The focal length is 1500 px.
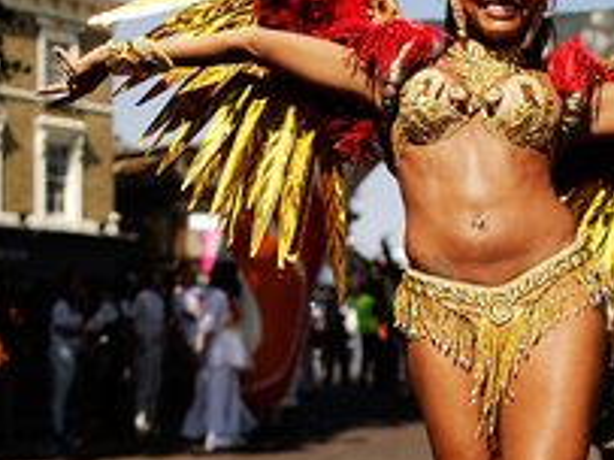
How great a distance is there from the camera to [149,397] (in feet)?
62.6

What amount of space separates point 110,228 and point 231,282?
34833 millimetres

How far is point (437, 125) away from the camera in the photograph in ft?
13.7

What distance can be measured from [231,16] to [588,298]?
169 centimetres

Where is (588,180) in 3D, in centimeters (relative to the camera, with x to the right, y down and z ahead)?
(93, -16, 494)

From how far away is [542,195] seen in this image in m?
4.14

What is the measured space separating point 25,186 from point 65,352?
32.7 m

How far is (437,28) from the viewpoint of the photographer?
4.51m

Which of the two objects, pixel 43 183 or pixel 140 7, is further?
pixel 43 183

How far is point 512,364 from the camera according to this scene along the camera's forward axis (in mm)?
3970

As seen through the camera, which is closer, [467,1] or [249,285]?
[467,1]

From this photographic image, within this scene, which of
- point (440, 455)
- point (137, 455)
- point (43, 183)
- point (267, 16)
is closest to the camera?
point (440, 455)

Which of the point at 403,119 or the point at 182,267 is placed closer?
the point at 403,119

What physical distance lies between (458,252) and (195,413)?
14.0 meters

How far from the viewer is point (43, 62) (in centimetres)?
4956

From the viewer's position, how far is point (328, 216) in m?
5.13

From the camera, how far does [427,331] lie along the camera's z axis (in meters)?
4.14

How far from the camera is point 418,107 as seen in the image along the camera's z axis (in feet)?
13.7

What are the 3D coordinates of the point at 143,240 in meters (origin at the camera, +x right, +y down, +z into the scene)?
(-5.68, 0.35, 54.74)

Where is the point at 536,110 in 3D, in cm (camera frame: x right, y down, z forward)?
(63, -33, 413)

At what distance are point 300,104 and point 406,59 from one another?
2.29ft

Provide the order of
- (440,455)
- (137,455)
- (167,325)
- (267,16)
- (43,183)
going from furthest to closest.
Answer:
(43,183) > (167,325) > (137,455) > (267,16) > (440,455)

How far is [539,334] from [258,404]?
13.5m
